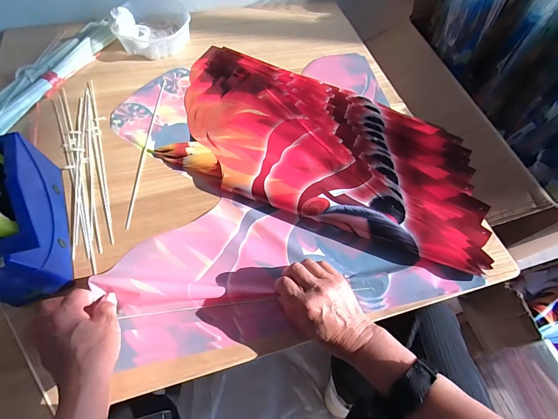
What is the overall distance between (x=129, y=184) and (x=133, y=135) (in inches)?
4.00

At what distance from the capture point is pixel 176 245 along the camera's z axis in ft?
1.384

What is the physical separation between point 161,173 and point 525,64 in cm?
89.2

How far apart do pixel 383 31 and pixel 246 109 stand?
0.514 m

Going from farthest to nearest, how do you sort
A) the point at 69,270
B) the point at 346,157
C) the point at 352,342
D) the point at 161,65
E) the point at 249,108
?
the point at 161,65 > the point at 249,108 > the point at 346,157 > the point at 69,270 > the point at 352,342

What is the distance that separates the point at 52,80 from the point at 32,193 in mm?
315

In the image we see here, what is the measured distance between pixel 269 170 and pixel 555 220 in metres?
0.546

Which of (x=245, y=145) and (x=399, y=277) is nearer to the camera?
(x=399, y=277)

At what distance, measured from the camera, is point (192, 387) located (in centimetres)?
77.5

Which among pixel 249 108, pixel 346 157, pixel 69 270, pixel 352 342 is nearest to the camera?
pixel 352 342

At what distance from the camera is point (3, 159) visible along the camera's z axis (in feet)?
1.190

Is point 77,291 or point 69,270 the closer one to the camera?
point 77,291

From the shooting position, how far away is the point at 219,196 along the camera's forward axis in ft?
1.524

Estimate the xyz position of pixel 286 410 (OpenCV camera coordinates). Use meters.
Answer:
(0.020, 0.529, 0.771)

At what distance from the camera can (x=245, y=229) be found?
438mm

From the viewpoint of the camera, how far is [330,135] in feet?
1.650

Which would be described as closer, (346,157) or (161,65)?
(346,157)

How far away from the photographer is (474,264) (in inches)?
15.77

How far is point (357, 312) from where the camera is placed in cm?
34.8

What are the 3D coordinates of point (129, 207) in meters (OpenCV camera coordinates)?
(-0.229, -0.003, 0.447)

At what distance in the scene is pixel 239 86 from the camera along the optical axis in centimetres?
57.4

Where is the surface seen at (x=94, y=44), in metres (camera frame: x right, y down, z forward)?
(-0.385, -0.345, 0.611)

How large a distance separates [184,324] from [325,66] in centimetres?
57.4
